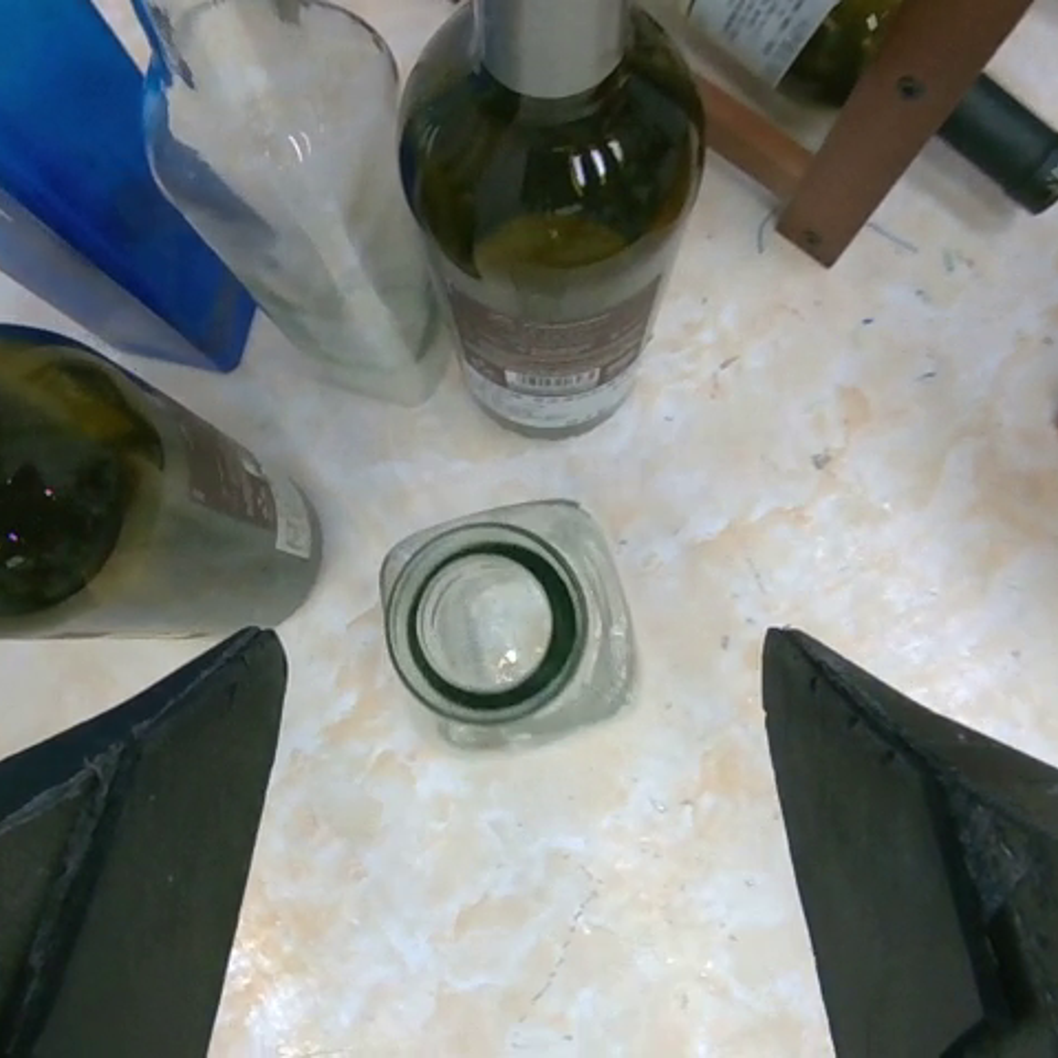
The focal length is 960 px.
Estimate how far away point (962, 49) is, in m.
0.26
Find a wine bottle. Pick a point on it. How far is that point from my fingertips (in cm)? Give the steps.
Where the fingertips would meet: pixel (520, 653), depth ≈ 14.9 cm
Wine bottle: pixel (554, 122), depth ≈ 19.2 cm
Ahead = object depth − fingertip depth = 19.2 − 14.9 = 4.3 cm
Right of the fingertips ≈ 0.7 cm
Down from the fingertips ≈ -10.1 cm
Straight-line distance = √(ahead² + right² + down²) = √(4.3² + 0.7² + (-10.1)²) = 11.0 cm
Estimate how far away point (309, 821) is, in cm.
38.8
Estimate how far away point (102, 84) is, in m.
0.27
